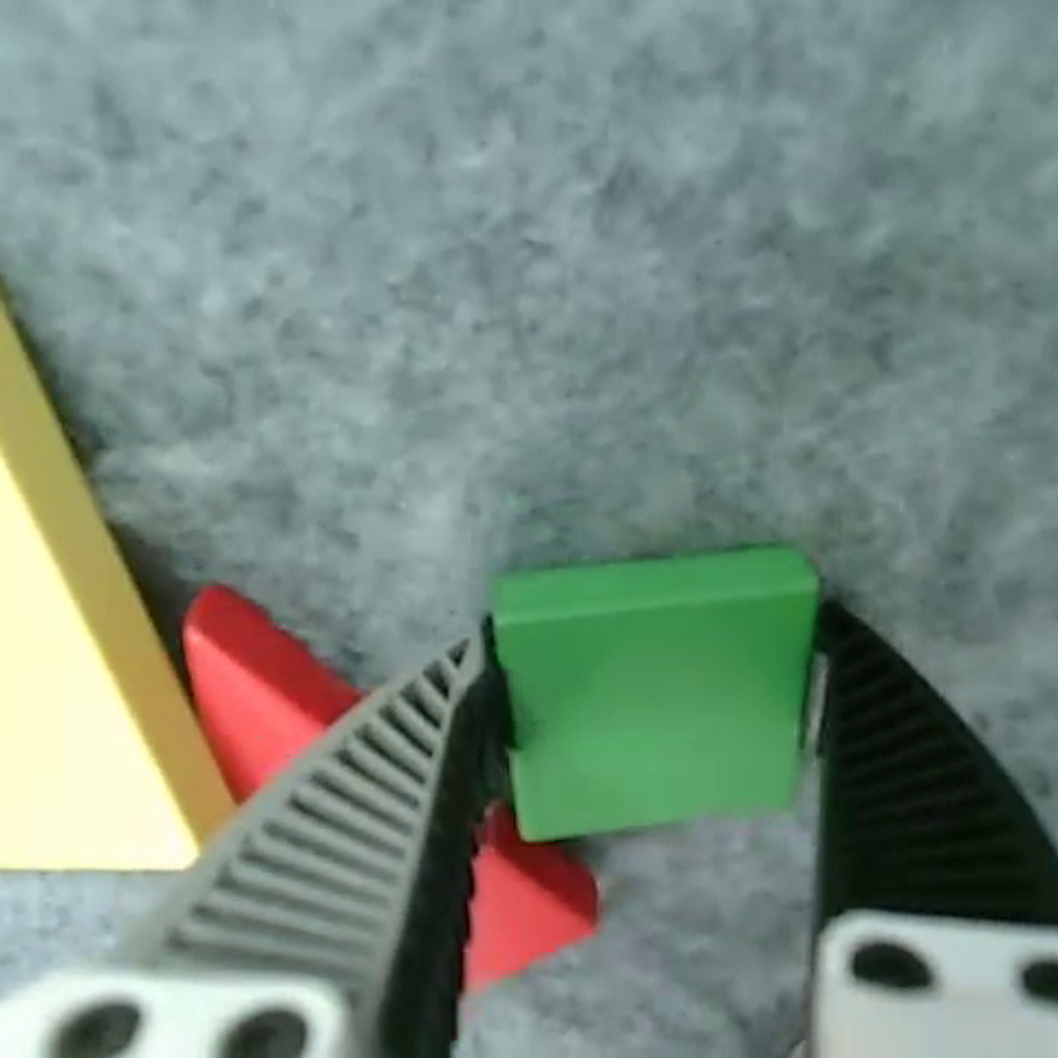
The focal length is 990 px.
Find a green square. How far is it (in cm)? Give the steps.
Position in the image: (655, 684)
Edges: (510, 709), (812, 676)
Apparent span = √((812 − 510)² + (709 − 676)²) = 304 px
Real span ≈ 3.5 cm
Distance from the camera = focal length × real span ÷ apparent span = 990 × 3.5 ÷ 304 = 11.4 cm
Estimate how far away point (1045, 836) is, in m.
0.088
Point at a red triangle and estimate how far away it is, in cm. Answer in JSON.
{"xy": [276, 693], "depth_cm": 11.6}
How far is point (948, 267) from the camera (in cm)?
8.9
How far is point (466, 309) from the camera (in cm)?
9.3
